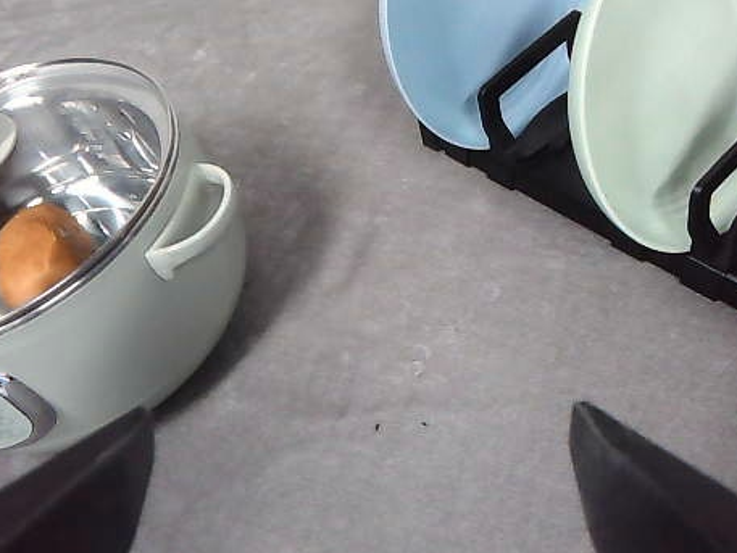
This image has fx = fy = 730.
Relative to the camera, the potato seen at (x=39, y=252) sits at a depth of 0.455 m.
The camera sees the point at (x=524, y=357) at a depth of 0.447 m.
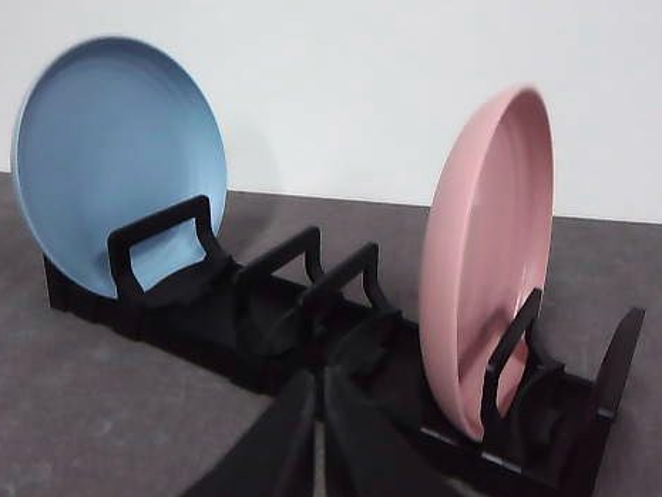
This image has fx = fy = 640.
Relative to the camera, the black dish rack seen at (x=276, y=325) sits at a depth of 0.449 m.
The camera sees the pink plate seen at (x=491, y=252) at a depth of 0.418 m.
